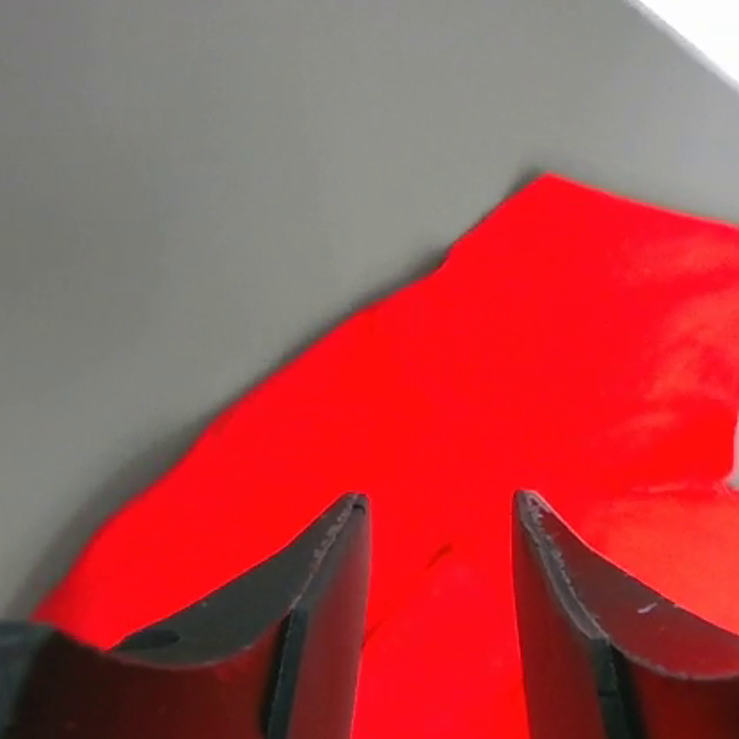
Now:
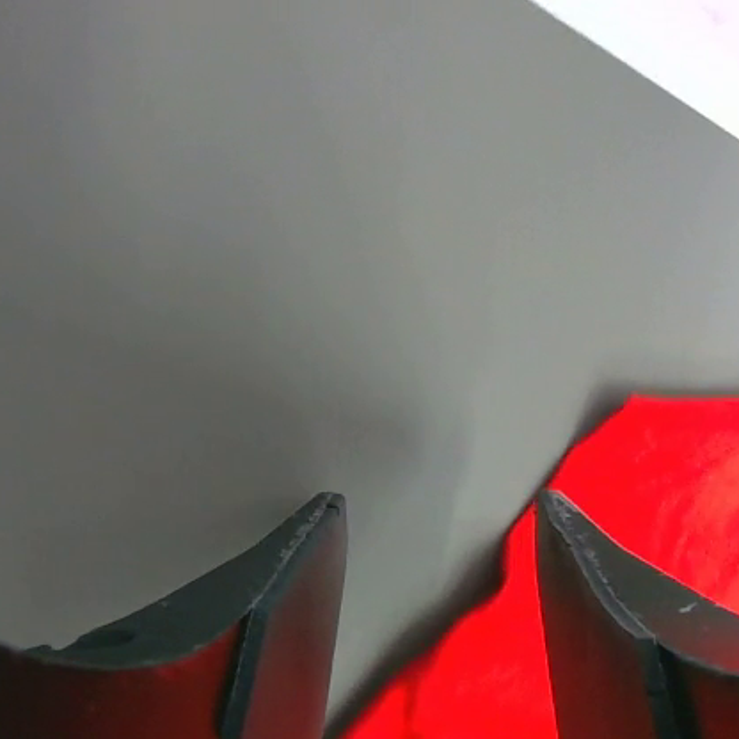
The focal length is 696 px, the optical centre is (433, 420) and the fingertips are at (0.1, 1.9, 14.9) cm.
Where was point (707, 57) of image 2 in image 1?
out of view
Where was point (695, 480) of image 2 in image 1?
[602, 267]
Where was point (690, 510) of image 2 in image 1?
[596, 292]
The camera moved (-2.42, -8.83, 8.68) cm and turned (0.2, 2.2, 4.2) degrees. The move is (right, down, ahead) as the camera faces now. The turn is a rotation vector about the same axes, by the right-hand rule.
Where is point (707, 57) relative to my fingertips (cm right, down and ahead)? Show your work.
Match in image 1: out of view, so can't triangulate
Depth ≈ 19.6 cm
Right of the camera = (x - centre x) · depth / focal length = (707 - 433) · 19.6 / 696 = 7.7 cm
Down from the camera = (y - centre y) · depth / focal length = (57 - 420) · 19.6 / 696 = -10.2 cm
Offset = (right, down, depth) - fingertips = (7.7, -10.2, 19.6) - (0.1, 1.9, 14.9) = (7.6, -12.1, 4.7) cm
Is that point where the fingertips would close? no
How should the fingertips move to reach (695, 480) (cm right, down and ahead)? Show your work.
Match in image 1: (602, 267)
Lens distortion: small
Without the rotation = (602, 267) rotated by (-0.2, -2.2, -4.2) degrees = (562, 260)
Disparity in y = 260 - 480 = -220 px
Pixels from centre = 260 - 420 = -160 px
Depth = (focal length · move down - pixels from centre · move ahead) / disparity = (696 · (-8.83) - (-160) · 8.68) / (-220) = (-6145.68 - (-1388.8)) / (-220) = -4756.88 / (-220) = 21.6 cm
Right of the camera = (x - centre x) · depth / focal length = (695 - 433) · 21.6 / 696 = 8.1 cm
Down from the camera = (y - centre y) · depth / focal length = (480 - 420) · 21.6 / 696 = 1.9 cm
Offset = (right, down, depth) - fingertips = (8.1, 1.9, 21.6) - (0.1, 1.9, 14.9) = (8.0, 0.0, 6.7) cm
Is that point where the fingertips would close? no
